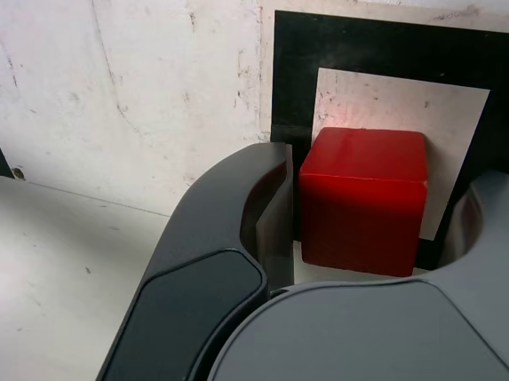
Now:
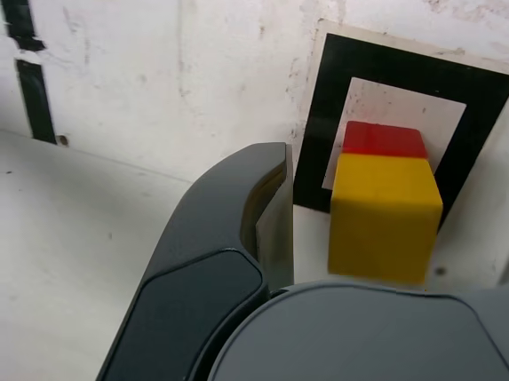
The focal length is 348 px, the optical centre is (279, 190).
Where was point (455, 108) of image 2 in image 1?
[473, 97]
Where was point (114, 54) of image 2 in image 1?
[39, 71]
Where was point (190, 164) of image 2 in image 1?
[149, 192]
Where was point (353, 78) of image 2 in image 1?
[320, 70]
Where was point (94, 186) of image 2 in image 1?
[60, 220]
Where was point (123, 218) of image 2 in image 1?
[97, 252]
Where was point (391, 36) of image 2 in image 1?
[364, 3]
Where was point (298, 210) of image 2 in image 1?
hidden
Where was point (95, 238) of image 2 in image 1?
[76, 273]
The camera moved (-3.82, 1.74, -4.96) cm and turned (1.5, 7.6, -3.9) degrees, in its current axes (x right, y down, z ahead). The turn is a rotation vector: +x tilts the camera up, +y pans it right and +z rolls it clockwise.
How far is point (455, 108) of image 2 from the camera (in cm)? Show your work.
In image 1: (473, 97)
Lens distortion: small
With the camera's turn undone = (473, 97) rotated by (-1.5, -7.6, 3.9) degrees = (420, 123)
Disparity in x = 420 - 455 = -35 px
Pixels from centre = 420 - 279 = 141 px
Depth = (focal length * move right - pixels from centre * move ahead) / disparity = (348 * (-3.82) - 141 * (-4.96)) / (-35) = (-1329.36 - (-699.36)) / (-35) = -630 / (-35) = 18.0 cm
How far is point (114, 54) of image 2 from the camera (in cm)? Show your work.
In image 1: (39, 71)
Lens distortion: small
With the camera's turn undone = (39, 71) rotated by (-1.5, -7.6, 3.9) degrees = (-24, 50)
Disparity in x = -24 - 114 = -138 px
Pixels from centre = -24 - 279 = -303 px
Depth = (focal length * move right - pixels from centre * move ahead) / disparity = (348 * (-3.82) - (-303) * (-4.96)) / (-138) = (-1329.36 - 1502.88) / (-138) = -2832.24 / (-138) = 20.5 cm
